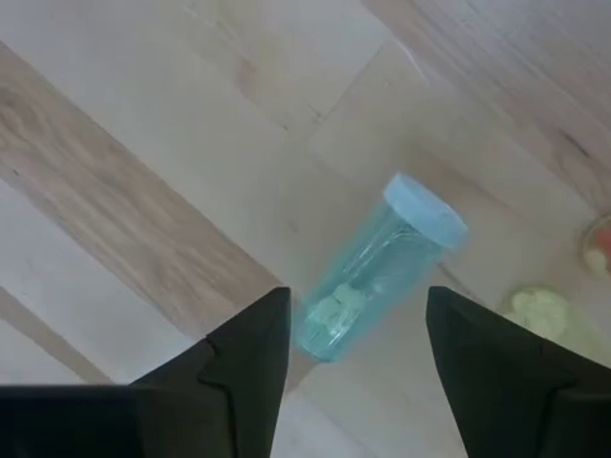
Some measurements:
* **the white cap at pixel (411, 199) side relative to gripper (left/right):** right
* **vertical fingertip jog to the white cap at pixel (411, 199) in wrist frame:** 2 cm up
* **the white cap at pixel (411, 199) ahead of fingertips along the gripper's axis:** 3 cm
